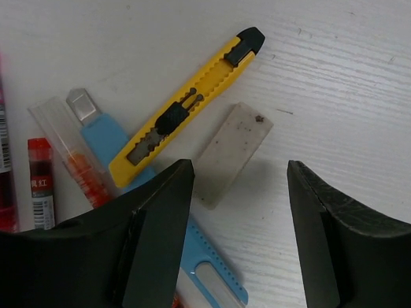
Within 0.63 inches, is the end effector aimed at the yellow cutter at (190, 105)? Return JSON.
=> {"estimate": false}
Q: how far are the fingertips from the light blue pen at (196, 249) (inches)? Return JSON.
=> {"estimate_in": 2}
Along the approach direction, how far is the yellow cutter at (190, 105) past the fingertips (inches)? Return JSON.
=> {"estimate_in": 1}
how far is the hand from the red-and-white pens at (36, 184) at the finger tips
Answer in inches. Return JSON.
=> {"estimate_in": 4}
